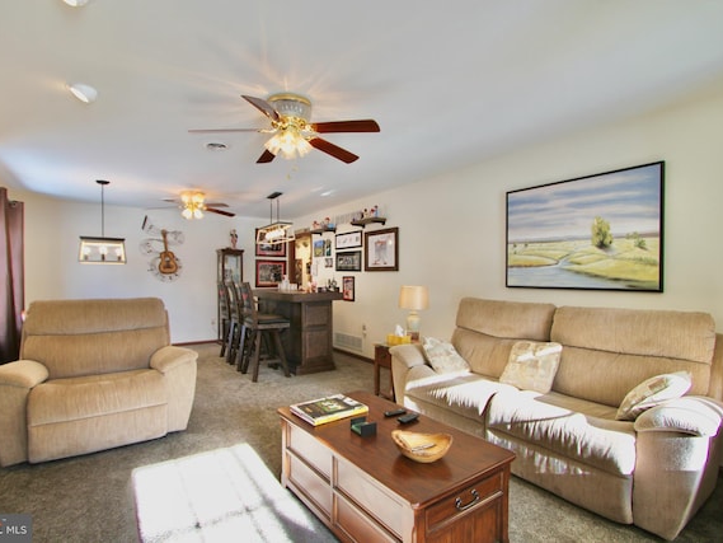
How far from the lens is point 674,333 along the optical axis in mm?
2390

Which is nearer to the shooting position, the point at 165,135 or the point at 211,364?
the point at 165,135

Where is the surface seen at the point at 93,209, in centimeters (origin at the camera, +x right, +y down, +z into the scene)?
(-431, -100, 585)

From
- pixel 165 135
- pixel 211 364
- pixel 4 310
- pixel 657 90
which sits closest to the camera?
pixel 657 90

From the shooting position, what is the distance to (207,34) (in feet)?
5.64

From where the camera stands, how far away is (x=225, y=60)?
6.29 feet

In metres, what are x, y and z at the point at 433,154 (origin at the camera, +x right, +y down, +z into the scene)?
(0.68, -1.10, 3.52)

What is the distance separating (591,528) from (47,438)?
3254mm

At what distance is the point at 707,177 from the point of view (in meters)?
2.51

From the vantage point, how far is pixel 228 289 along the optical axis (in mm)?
5524

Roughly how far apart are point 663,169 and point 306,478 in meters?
3.10

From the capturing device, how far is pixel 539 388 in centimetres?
271

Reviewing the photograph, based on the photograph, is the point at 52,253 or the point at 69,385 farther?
the point at 52,253

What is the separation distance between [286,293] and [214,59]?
340 cm

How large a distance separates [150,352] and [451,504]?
2770 millimetres

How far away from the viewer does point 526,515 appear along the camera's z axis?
2.01 meters

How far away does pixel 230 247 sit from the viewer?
706 centimetres

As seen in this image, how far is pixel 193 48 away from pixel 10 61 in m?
1.02

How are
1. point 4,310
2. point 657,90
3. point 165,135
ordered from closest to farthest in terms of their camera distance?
point 657,90, point 165,135, point 4,310

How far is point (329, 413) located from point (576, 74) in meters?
2.37

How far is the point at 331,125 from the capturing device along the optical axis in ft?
7.33

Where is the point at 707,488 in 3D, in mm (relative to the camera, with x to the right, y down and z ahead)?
(1825, 1150, 2025)

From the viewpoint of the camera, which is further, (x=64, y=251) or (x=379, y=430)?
(x=64, y=251)
